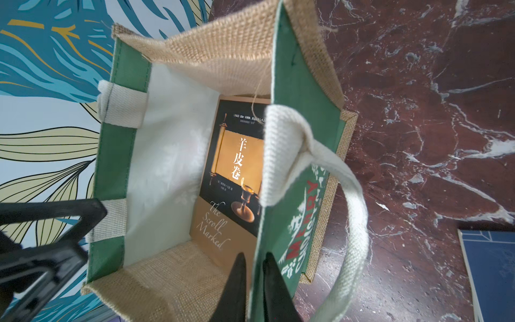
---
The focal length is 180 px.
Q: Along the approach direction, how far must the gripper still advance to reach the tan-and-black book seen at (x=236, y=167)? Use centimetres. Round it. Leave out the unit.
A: 14
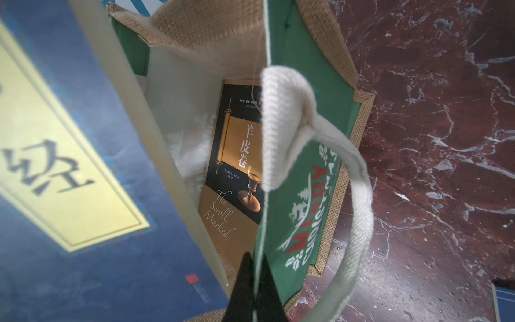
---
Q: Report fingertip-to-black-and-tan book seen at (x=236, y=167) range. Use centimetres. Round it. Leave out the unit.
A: 14
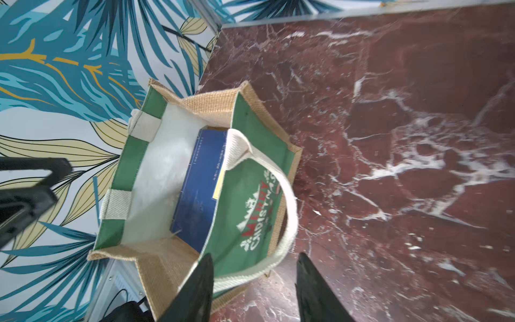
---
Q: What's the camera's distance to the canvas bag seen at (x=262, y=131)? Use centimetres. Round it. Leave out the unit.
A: 25
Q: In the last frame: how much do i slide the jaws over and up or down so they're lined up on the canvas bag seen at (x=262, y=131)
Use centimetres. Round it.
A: right by 1, up by 1
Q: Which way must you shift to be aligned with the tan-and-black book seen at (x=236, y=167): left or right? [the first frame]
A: left
